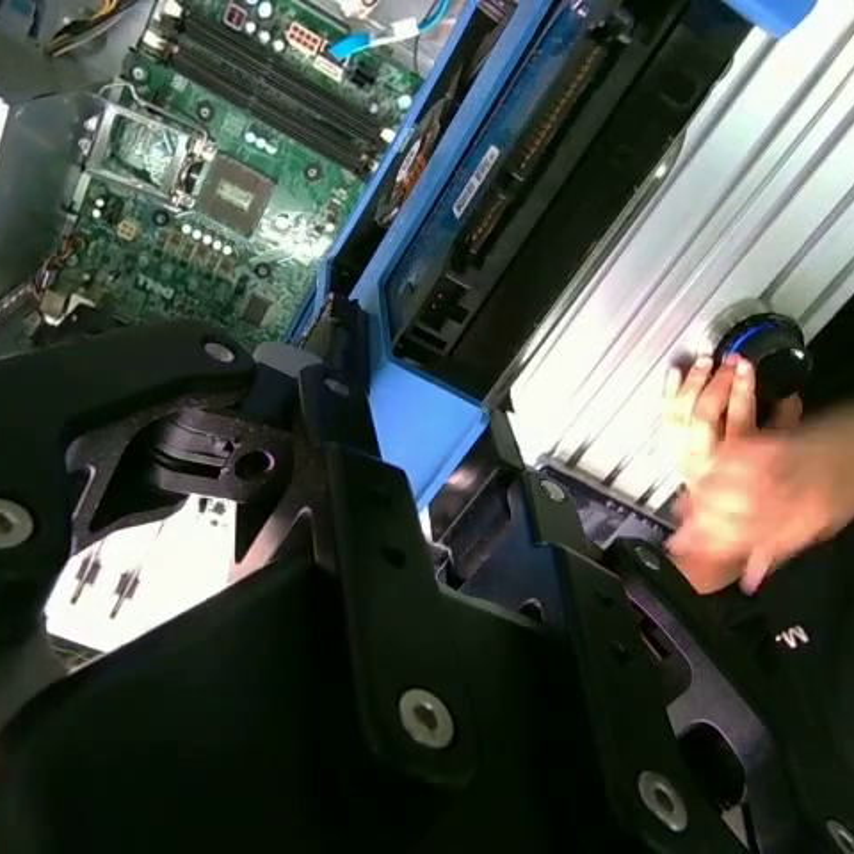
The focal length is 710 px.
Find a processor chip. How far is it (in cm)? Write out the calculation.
Position in the image: (237, 194)
Edges: (205, 181), (264, 210)
Size in pixels = √((264 - 205)² + (210 - 181)²) = 66 px
True size ≈ 4.2 cm
Distance = focal length × true size / size in pixels = 710 × 4.2 / 66 = 45.2 cm
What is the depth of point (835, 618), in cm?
57.7
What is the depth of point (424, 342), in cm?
14.2
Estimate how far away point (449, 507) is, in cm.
13.9
